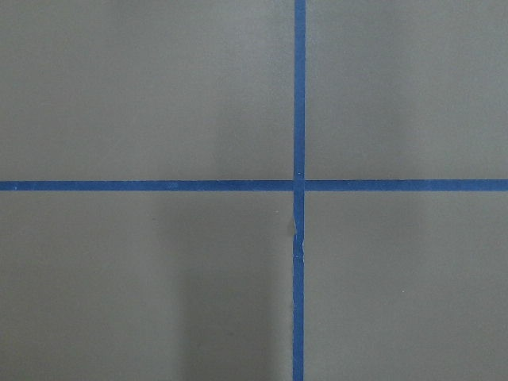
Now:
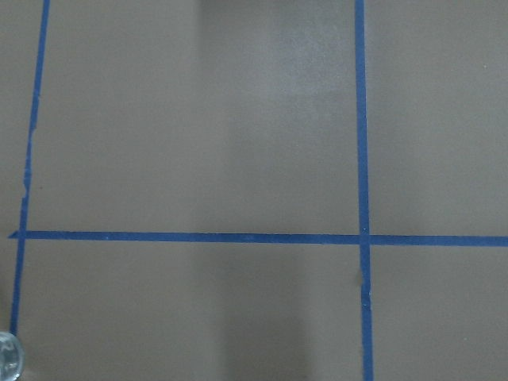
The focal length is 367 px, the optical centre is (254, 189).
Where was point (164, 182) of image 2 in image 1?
[78, 123]
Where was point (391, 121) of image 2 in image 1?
[332, 50]
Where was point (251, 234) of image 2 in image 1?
[174, 181]
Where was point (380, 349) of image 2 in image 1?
[313, 304]
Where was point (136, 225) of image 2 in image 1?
[48, 172]
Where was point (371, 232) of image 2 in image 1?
[306, 177]
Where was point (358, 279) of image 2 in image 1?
[291, 229]
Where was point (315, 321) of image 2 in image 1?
[244, 275]
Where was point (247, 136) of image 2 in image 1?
[170, 70]
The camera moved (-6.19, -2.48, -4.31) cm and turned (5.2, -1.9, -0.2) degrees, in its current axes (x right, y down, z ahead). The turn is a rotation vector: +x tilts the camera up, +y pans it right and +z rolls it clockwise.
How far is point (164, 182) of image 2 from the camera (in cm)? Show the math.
Same point in image 1: (78, 123)
Lens distortion: small
Corrected for the turn = (78, 123) rotated by (-5.2, 1.9, 0.2) degrees = (95, 157)
Parallax in x = 95 - 164 = -69 px
Pixels from centre = 95 - 254 = -159 px
Depth = (focal length · move right - pixels from centre · move ahead) / parallax = (367 · (-6.19) - (-159) · (-4.31)) / (-69) = (-2271.73 - 685.29) / (-69) = -2957.02 / (-69) = 42.9 cm
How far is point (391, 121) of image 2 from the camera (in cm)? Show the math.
Same point in image 1: (332, 50)
Lens distortion: small
Corrected for the turn = (332, 50) rotated by (-5.2, 1.9, 0.2) degrees = (343, 86)
Parallax in x = 343 - 391 = -48 px
Pixels from centre = 343 - 254 = 89 px
Depth = (focal length · move right - pixels from centre · move ahead) / parallax = (367 · (-6.19) - 89 · (-4.31)) / (-48) = (-2271.73 - (-383.59)) / (-48) = -1888.14 / (-48) = 39.3 cm
